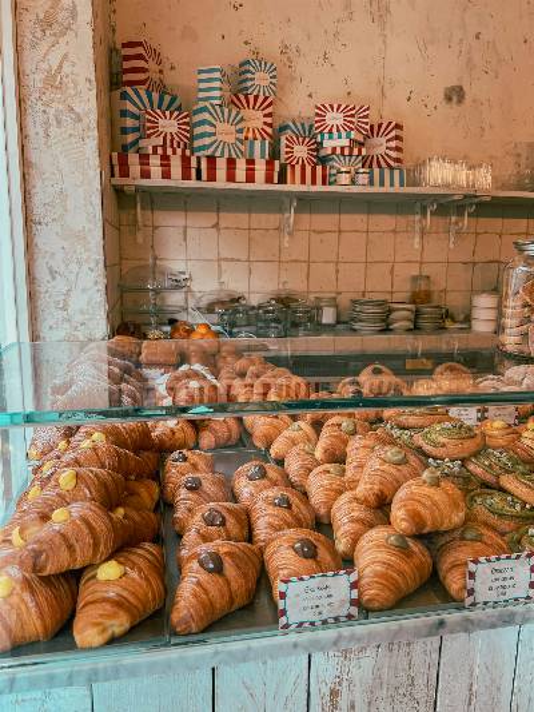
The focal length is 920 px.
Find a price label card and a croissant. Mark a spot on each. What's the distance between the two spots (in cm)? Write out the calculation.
Price label card: at (318, 599), depth ≈ 95.7 cm
Croissant: at (119, 595), depth ≈ 93.6 cm
Difference across the image ≈ 20.4 cm
Depth difference = 95.7 - 93.6 = 2.1 cm
Distance = sqrt(difference across the image^2 + depth difference^2) = sqrt(20.4^2 + 2.1^2) = 20.5 cm
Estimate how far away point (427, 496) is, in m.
1.027
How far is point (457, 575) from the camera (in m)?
0.995
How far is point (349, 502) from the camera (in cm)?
106.6
